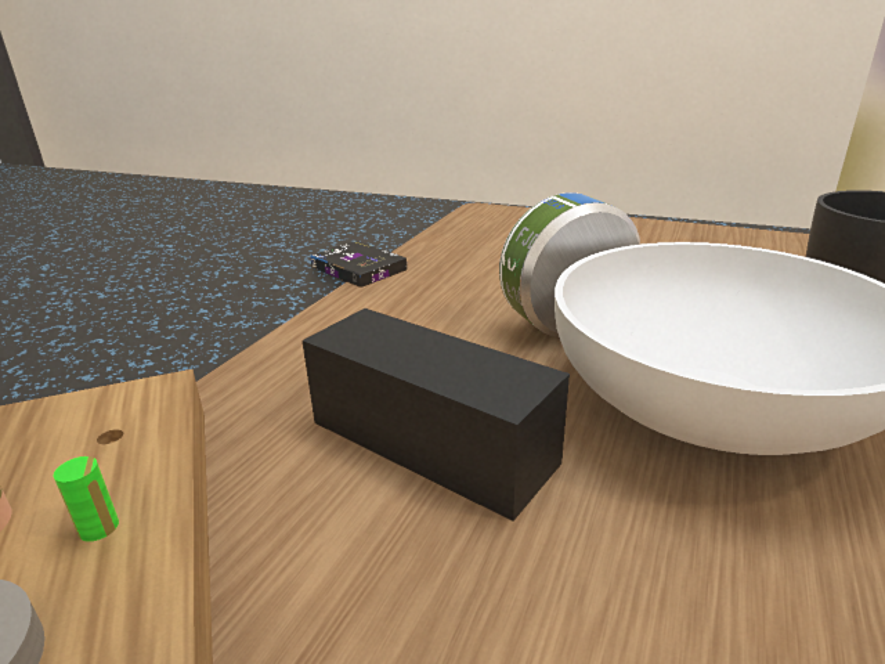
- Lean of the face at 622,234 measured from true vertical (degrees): 0°
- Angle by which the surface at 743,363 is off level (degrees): 28°
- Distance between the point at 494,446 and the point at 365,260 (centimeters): 27.7 cm
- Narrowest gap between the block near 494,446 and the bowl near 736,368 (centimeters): 1.3 cm
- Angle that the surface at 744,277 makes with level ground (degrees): 75°
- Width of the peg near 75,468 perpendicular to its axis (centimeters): 1.2 cm
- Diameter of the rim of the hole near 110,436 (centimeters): 1.0 cm
